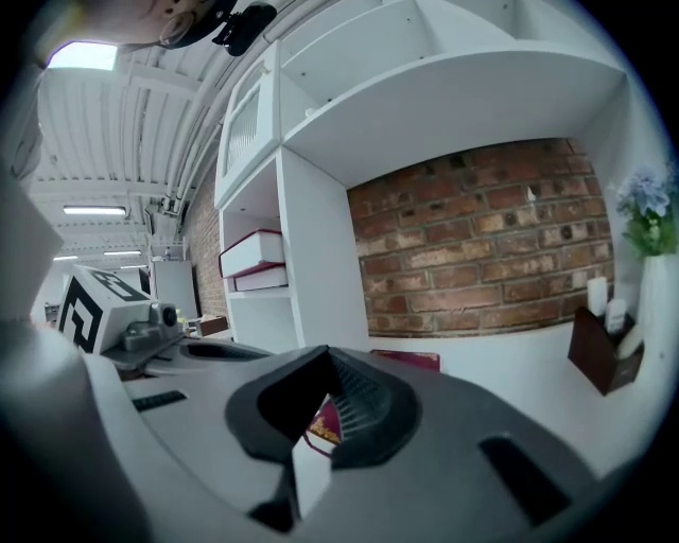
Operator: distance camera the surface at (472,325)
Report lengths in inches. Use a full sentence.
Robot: In this image, the depth of the surface at (472,325) is roughly 12.6 inches.
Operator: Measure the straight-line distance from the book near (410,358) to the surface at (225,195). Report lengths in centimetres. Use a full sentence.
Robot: The real-world distance between the book near (410,358) and the surface at (225,195) is approximately 59.2 centimetres.
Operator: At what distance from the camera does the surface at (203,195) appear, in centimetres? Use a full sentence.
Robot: The z-distance from the camera to the surface at (203,195) is 151.6 centimetres.
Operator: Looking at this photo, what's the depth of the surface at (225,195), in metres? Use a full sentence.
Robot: The camera sees the surface at (225,195) at a depth of 0.339 metres.
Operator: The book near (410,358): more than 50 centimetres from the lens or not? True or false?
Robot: false
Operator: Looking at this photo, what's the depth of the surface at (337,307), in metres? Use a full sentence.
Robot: From the lens, the surface at (337,307) is about 0.299 metres away.
